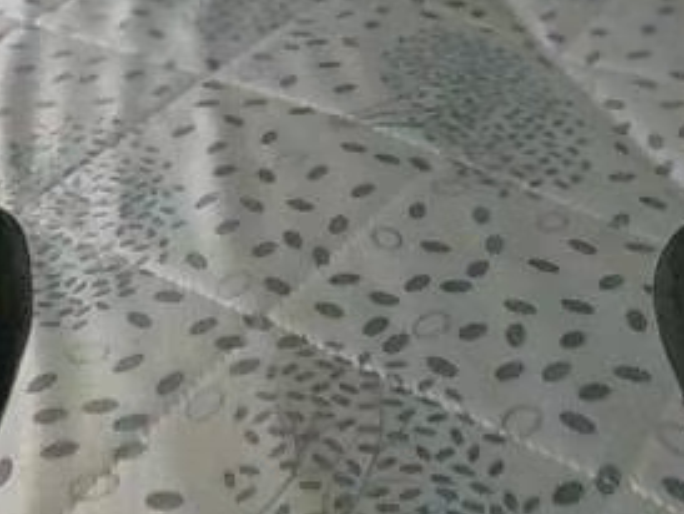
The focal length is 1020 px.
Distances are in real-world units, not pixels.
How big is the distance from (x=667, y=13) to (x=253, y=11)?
174 mm

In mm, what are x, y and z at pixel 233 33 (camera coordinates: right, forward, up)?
(-45, 416, 93)

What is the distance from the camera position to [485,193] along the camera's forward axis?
0.332 meters

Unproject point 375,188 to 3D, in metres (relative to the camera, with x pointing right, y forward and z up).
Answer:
(0.011, 0.332, 0.023)

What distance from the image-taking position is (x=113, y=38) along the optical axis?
0.416 meters

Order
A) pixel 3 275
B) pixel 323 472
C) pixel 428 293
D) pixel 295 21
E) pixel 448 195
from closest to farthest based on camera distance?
pixel 3 275 < pixel 323 472 < pixel 428 293 < pixel 448 195 < pixel 295 21

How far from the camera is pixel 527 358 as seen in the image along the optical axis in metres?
0.273

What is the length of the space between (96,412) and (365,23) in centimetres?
22.1

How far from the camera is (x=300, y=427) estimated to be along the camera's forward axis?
0.843 ft

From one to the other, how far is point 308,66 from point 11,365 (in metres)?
0.307

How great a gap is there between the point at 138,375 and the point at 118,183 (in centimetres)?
9.0

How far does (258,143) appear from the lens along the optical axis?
354 millimetres

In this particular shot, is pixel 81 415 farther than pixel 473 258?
No

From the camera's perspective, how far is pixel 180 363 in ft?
0.902

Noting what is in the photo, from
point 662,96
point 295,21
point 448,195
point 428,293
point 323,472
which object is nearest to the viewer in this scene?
point 323,472

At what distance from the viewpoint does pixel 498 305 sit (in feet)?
0.949

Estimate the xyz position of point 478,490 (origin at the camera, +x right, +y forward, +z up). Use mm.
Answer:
(31, 242, -54)

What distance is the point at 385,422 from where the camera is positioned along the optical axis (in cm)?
25.7

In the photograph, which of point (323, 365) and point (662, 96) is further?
point (662, 96)

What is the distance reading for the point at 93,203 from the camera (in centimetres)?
33.2

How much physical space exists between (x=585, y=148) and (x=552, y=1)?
11.2 centimetres

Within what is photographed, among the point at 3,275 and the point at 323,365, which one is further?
the point at 323,365

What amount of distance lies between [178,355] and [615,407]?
11.4 cm
